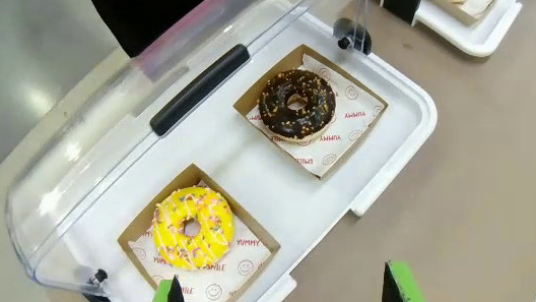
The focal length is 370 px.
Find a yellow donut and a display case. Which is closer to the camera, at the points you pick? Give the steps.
Yellow donut: pixel (184, 251), depth ≈ 38.1 cm
Display case: pixel (165, 117), depth ≈ 25.7 cm
Depths: 25.7 < 38.1
Closer to the camera: display case
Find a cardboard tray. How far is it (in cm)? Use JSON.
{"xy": [193, 175], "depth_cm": 42.4}
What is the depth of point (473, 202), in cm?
40.7
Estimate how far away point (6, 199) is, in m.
0.278
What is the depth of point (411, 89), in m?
0.436
